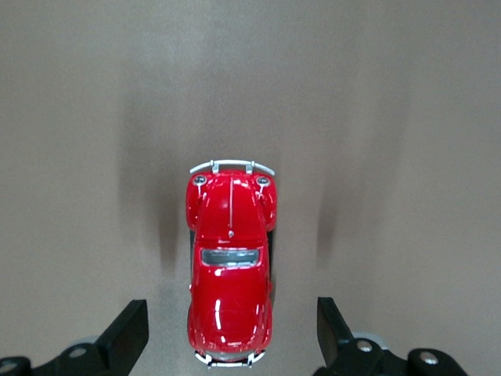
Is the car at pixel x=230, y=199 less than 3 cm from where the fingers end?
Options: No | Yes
No
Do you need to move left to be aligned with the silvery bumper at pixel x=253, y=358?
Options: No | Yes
No
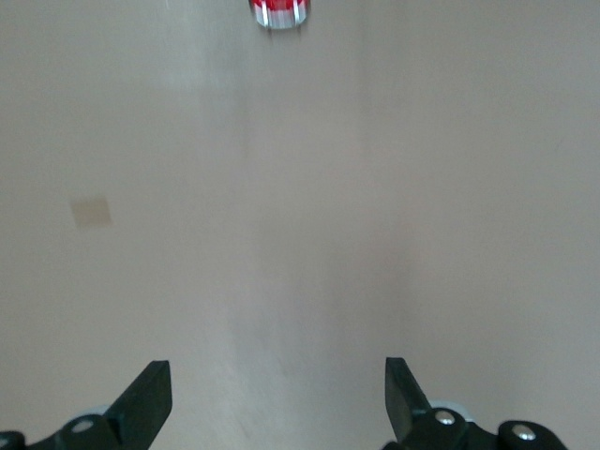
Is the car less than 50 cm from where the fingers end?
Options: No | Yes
Yes
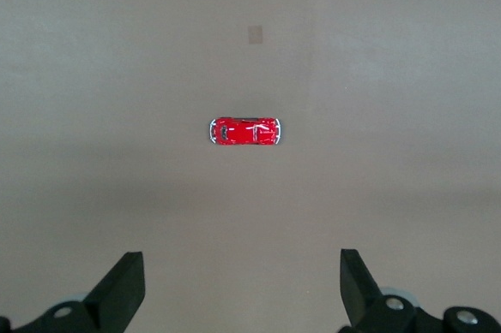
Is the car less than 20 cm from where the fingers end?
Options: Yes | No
No
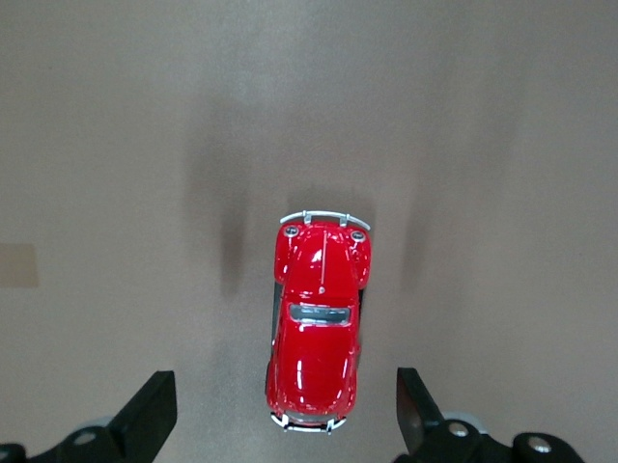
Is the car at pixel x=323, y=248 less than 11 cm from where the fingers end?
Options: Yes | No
Yes
